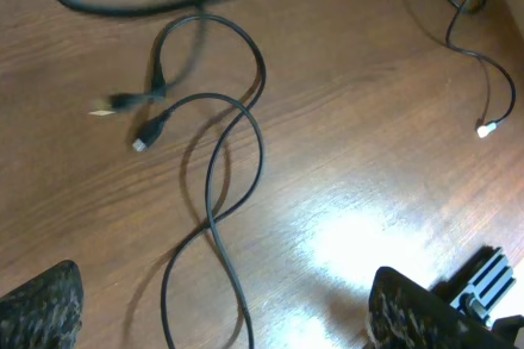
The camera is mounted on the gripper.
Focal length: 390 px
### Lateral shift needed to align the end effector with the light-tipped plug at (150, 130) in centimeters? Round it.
Left: 9 centimetres

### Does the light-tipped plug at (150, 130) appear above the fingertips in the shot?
Yes

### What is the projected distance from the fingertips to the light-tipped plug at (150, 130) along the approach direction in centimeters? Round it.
32 centimetres

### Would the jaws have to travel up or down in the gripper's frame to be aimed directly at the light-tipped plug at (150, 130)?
Down

